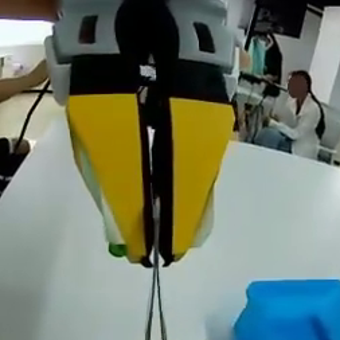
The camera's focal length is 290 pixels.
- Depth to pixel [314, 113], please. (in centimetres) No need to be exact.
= 195
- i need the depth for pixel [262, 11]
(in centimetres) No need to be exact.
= 163
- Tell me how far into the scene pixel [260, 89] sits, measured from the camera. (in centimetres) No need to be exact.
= 222
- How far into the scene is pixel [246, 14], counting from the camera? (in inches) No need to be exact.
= 68
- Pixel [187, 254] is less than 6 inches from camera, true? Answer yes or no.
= No.
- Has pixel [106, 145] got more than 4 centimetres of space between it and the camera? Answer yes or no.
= Yes.
